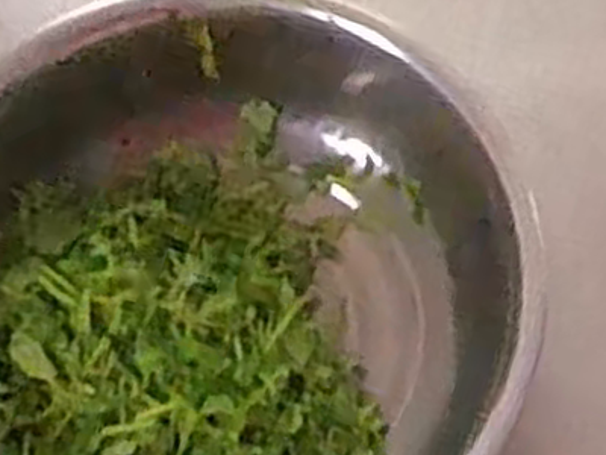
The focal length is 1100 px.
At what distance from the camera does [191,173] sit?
0.757 m

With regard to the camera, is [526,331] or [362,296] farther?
[362,296]

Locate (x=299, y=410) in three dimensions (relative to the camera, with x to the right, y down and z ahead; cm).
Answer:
(-0.2, 11.2, 67.7)

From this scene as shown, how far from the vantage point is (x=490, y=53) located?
80.5 cm

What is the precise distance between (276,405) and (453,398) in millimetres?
108

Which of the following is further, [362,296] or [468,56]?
[468,56]

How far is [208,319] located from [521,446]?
232 millimetres

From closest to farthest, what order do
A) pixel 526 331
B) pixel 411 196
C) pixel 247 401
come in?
pixel 526 331 < pixel 247 401 < pixel 411 196

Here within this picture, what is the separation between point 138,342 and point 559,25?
391mm

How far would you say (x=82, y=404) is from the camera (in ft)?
2.200

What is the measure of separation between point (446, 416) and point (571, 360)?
5.23 inches

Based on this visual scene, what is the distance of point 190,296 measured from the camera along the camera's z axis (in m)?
0.684

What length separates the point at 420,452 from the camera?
2.170 ft

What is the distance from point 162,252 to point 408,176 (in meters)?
0.170

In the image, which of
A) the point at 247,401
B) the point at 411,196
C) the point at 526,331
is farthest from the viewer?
the point at 411,196

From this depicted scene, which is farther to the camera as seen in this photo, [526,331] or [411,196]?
[411,196]

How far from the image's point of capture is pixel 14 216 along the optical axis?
0.720 metres

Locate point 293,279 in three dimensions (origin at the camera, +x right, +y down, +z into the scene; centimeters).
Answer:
(-0.6, 3.4, 71.3)

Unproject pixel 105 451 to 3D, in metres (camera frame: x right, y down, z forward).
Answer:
(-0.114, 0.130, 0.653)

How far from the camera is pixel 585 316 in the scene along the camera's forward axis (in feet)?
2.447

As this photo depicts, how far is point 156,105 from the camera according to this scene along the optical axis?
799mm

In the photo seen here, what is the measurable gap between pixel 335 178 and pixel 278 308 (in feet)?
0.372

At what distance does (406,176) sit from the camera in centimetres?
74.0
